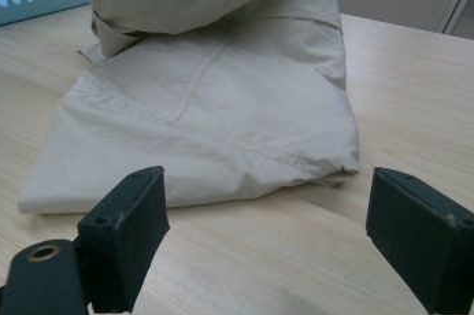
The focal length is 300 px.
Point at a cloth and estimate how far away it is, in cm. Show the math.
Position in the image: (217, 103)
Opposite edges: (50, 130), (344, 85)
Size in the image = sqrt((344 - 50)^2 + (130 - 85)^2) = 297 px
True size: about 21.8 cm
Distance = focal length * true size / size in the image = 300 * 21.8 / 297 = 22.0 cm
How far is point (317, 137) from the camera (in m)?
0.184
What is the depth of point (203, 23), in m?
0.242
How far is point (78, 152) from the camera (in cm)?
17.0
